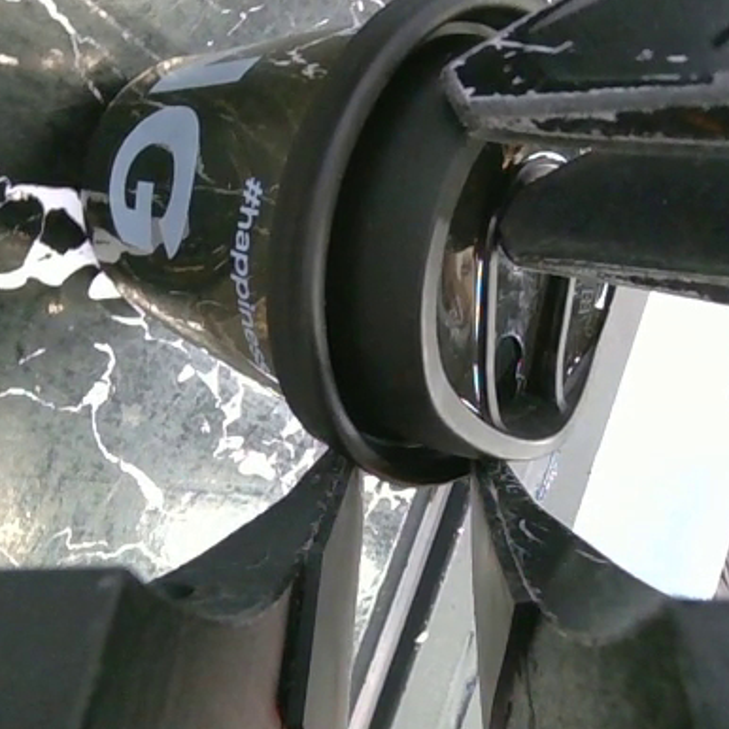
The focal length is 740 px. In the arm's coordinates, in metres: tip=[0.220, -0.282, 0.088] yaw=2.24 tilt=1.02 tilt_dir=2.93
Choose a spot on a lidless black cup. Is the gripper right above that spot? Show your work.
Lidless black cup: pixel (189, 146)
Where the gripper would land: (177, 379)
Error right in the picture: about -0.023 m
Error up in the picture: about 0.061 m
Picture right, in the arm's axes = (cos(yaw), sin(yaw)) = (cos(2.24), sin(2.24)) = (-0.620, 0.784)
Picture up, in the arm's axes = (-sin(yaw), cos(yaw)) = (-0.784, -0.620)
Move = error right * picture right + error up * picture up = -0.023 * (-0.620, 0.784) + 0.061 * (-0.784, -0.620) = (-0.034, -0.056) m
Goal = tip + move = (0.220, -0.282) + (-0.034, -0.056) = (0.186, -0.338) m
Distance to move = sqrt((-0.034)^2 + (-0.056)^2) = 0.066 m
Lined up (within 0.02 m)? 0.066 >= 0.02, so no
